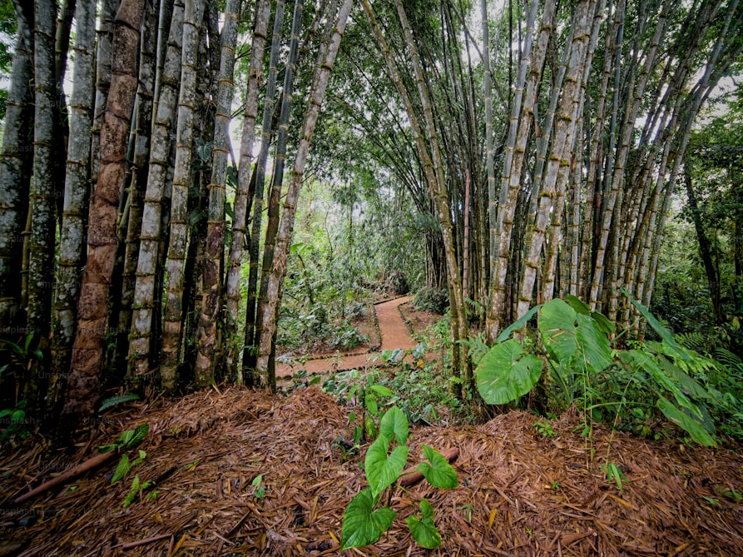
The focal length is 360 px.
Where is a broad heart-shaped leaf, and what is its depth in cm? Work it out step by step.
Location: (507, 373)
Edge pixels: (479, 392), (534, 355)
Span in the image = sqrt((534 - 479)^2 + (392 - 355)^2) = 66 px
Actual span ≈ 35.4 cm
Depth = focal length * actual span / span in the image = 360 * 35.4 / 66 = 193.1 cm
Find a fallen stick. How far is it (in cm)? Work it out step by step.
Location: (69, 475)
Edge pixels: (15, 502), (117, 451)
Span in the image = sqrt((117 - 15)^2 + (502 - 451)^2) = 114 px
Actual span ≈ 60.0 cm
Depth = focal length * actual span / span in the image = 360 * 60.0 / 114 = 189.5 cm
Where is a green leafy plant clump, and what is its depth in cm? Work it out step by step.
Location: (595, 359)
Edge pixels: (493, 345), (711, 394)
Span in the image = sqrt((711 - 493)^2 + (394 - 345)^2) = 223 px
Actual span ≈ 121.9 cm
Depth = focal length * actual span / span in the image = 360 * 121.9 / 223 = 196.8 cm
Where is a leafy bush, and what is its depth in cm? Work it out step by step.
Location: (384, 477)
Edge pixels: (371, 544), (404, 415)
Span in the image = sqrt((404 - 371)^2 + (544 - 415)^2) = 133 px
Actual span ≈ 58.7 cm
Depth = focal length * actual span / span in the image = 360 * 58.7 / 133 = 158.9 cm
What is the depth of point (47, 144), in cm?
242.6
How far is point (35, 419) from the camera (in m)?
2.250
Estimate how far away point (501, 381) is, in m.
1.905
